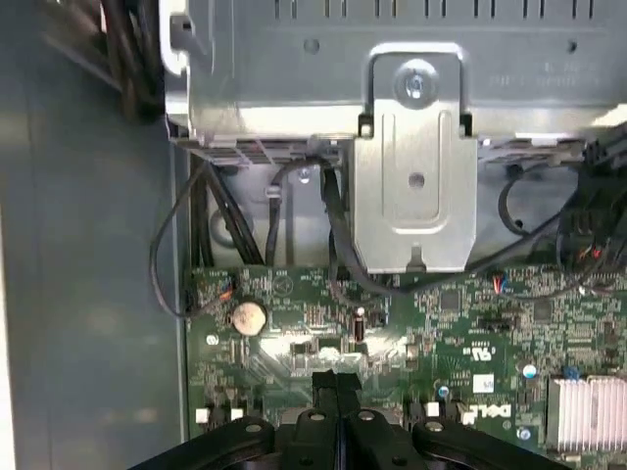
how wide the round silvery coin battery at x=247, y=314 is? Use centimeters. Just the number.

2.1

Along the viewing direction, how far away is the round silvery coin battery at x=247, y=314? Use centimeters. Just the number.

23.4

